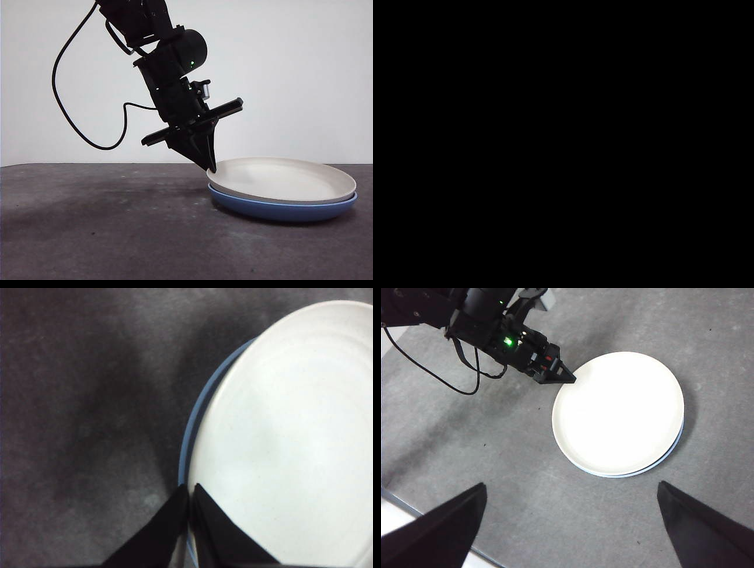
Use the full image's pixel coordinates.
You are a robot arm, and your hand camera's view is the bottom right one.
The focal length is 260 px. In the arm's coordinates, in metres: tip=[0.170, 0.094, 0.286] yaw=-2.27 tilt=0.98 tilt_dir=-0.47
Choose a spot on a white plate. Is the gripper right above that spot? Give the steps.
White plate: at (617, 413)
Spot straight below the gripper: (639, 558)
Error right in the picture ≈ -0.005 m
Error up in the picture ≈ 0.211 m
Picture right, in the arm's axes = (cos(yaw), sin(yaw)) = (cos(-2.27), sin(-2.27)) = (-0.644, -0.765)
Picture up, in the arm's axes = (-sin(yaw), cos(yaw)) = (0.765, -0.644)
Move = error right × picture right + error up × picture up = -0.005 × (-0.644, -0.765) + 0.211 × (0.765, -0.644) = (0.165, -0.132) m
New position = tip + move = (0.170, 0.094) + (0.165, -0.132) = (0.335, -0.038) m
Length of the move = √(0.165² + (-0.132)²) = 0.211 m
Lined up (within 0.02 m)? 0.211 ≥ 0.02, so no
